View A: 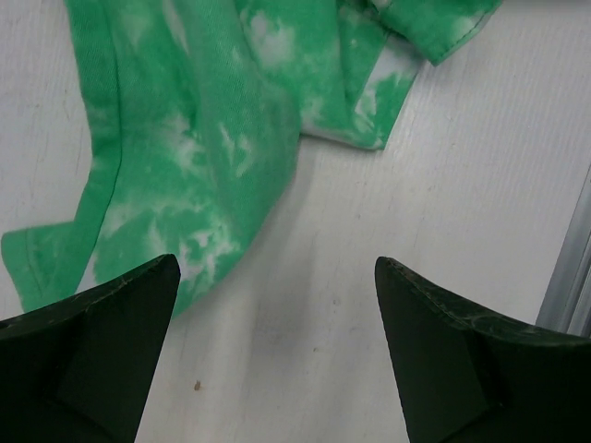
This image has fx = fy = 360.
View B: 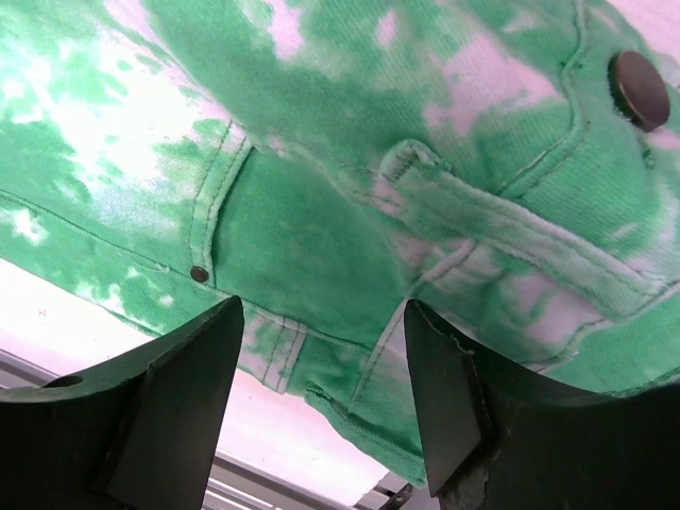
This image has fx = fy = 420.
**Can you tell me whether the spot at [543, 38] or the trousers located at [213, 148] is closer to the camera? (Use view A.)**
The trousers located at [213, 148] is nearer the lens.

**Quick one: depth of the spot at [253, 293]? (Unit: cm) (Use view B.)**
Looks like 17.0 centimeters.

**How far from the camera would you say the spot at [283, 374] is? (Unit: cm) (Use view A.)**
Around 23.3 centimeters.

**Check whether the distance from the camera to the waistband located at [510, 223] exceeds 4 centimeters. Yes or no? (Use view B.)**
yes

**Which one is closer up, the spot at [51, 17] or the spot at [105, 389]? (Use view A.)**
That would be the spot at [105, 389].

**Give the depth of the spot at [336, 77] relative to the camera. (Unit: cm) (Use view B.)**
About 7.2 centimeters from the camera.

